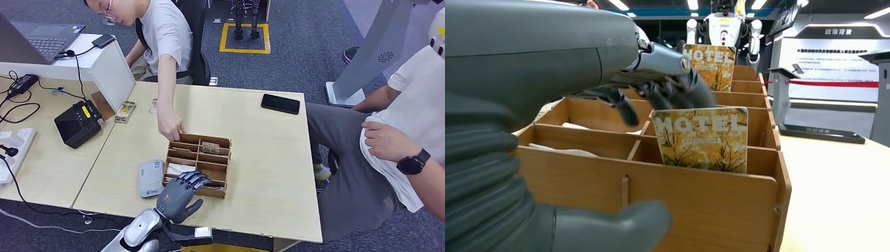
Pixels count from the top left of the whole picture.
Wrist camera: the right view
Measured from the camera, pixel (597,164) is 14 cm away.
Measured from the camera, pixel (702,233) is 14 cm away.
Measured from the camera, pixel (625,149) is 17 cm away.
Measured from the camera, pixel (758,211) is 14 cm away.
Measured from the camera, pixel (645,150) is 17 cm away.
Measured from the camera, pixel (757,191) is 13 cm away.
